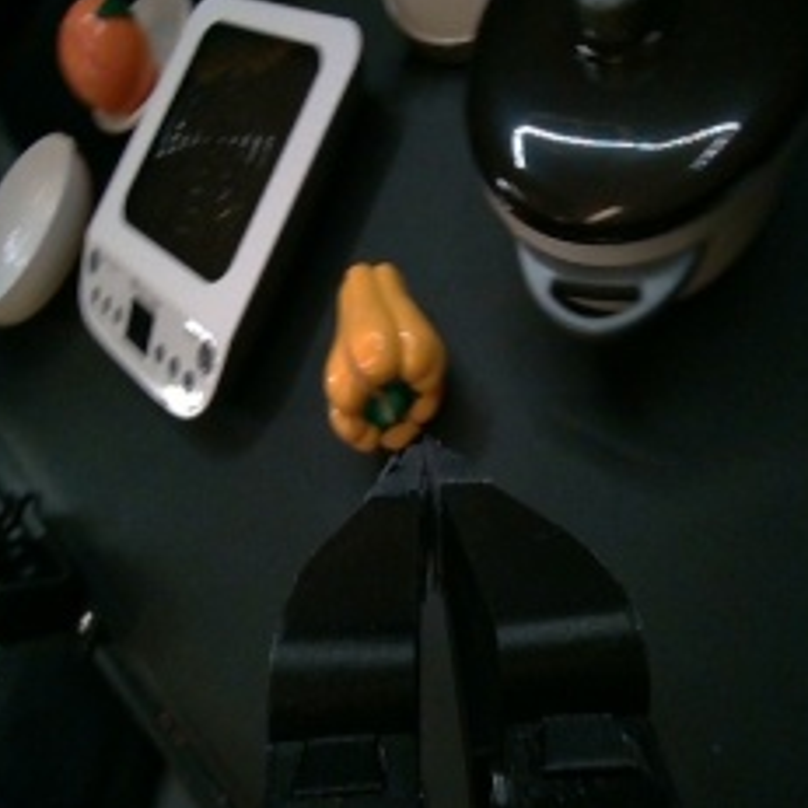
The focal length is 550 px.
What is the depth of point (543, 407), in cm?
23.0
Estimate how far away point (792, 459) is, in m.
0.18
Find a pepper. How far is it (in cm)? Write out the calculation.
Location: (379, 351)
Edges: (327, 358), (445, 358)
Size in the image = 445 - 327 = 118 px
Real size: about 4.9 cm
Distance = focal length * real size / size in the image = 550 * 4.9 / 118 = 22.8 cm
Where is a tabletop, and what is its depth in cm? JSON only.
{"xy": [739, 519], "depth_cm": 18.9}
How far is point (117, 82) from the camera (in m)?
0.38
